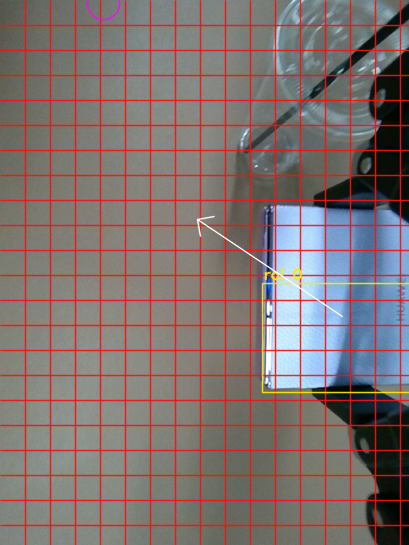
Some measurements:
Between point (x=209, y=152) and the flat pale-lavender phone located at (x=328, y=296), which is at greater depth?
Point (x=209, y=152)
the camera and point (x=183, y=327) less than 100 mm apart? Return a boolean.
False
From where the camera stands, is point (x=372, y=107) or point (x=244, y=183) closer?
Point (x=372, y=107)
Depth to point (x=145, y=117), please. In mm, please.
326 mm
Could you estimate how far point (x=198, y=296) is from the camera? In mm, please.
329 mm
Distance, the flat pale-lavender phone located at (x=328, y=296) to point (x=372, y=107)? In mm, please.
71 mm
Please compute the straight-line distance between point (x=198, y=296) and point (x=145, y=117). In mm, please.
186 mm
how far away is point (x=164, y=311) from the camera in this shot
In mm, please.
322 mm
